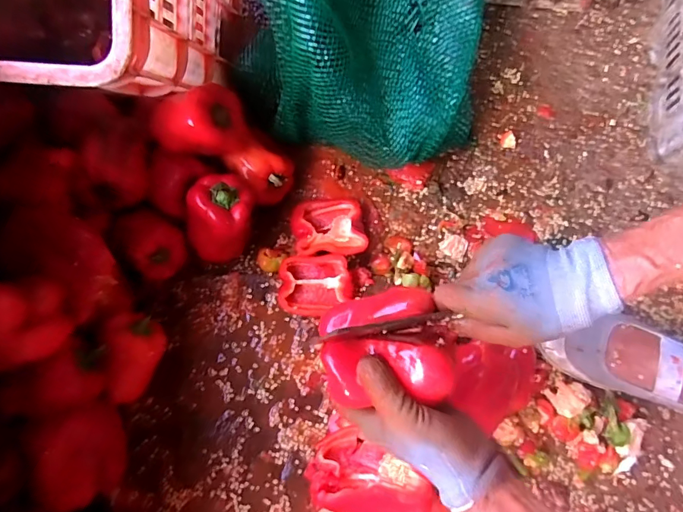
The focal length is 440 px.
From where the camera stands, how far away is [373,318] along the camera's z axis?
350mm

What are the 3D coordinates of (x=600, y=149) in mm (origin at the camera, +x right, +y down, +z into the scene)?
(357, -147, 600)

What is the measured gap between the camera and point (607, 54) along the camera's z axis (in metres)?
0.632

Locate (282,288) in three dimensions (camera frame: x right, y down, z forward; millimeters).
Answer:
(-71, 39, 527)

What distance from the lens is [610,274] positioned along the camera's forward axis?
328 millimetres

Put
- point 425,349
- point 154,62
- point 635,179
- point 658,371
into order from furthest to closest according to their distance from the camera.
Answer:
point 635,179 > point 658,371 > point 154,62 > point 425,349

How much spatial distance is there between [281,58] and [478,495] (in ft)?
1.502

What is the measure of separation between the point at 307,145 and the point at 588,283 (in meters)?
0.399

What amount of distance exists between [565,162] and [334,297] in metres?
0.371

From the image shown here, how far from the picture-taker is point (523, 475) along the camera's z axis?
0.497 metres

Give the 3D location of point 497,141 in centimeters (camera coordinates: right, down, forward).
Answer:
(21.9, -16.1, 60.9)

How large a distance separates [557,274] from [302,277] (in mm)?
297

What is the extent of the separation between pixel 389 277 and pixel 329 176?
16.4cm

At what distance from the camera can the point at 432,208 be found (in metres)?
0.586

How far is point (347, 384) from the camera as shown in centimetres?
35.6

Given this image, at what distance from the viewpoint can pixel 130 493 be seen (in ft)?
1.631

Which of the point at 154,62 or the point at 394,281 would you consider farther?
the point at 394,281

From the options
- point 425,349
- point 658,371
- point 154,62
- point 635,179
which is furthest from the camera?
point 635,179

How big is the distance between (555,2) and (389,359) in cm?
61.3

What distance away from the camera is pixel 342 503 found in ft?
1.310

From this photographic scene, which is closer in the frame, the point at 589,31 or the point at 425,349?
the point at 425,349

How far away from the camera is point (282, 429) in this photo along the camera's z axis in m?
0.511
